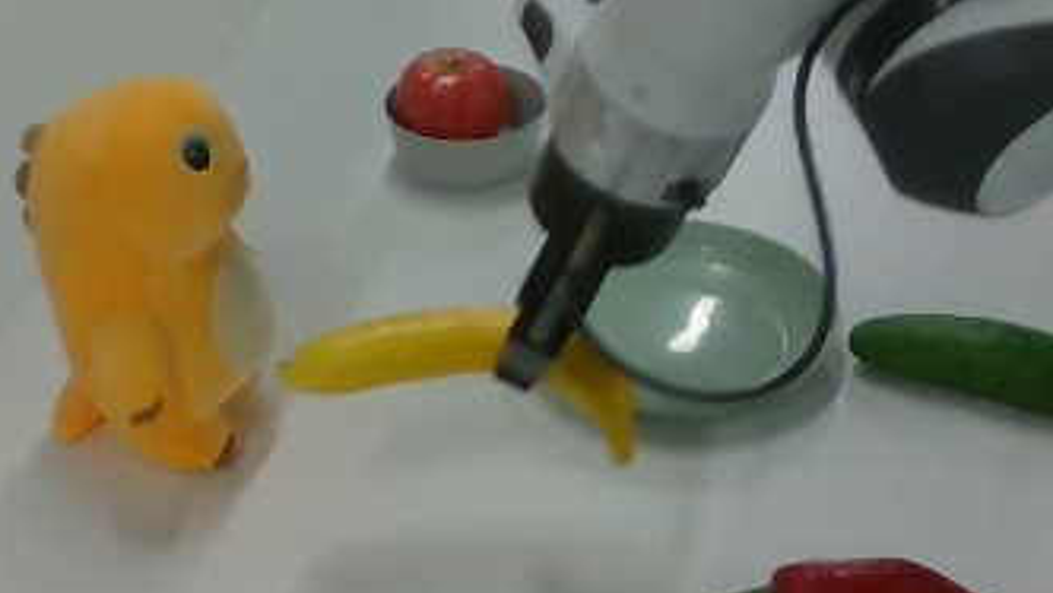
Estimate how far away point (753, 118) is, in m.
0.831
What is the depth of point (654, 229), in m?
0.888
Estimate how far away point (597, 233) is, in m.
0.890
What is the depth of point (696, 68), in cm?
79.4
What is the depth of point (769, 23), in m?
0.770
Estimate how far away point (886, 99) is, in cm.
78.5
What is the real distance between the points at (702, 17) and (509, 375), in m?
0.278
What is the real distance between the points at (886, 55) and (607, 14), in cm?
11.6
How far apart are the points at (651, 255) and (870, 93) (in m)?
0.145
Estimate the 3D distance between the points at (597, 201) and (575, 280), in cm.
5.1
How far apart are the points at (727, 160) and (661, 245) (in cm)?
6.8
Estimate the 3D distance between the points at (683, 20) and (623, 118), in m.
0.063
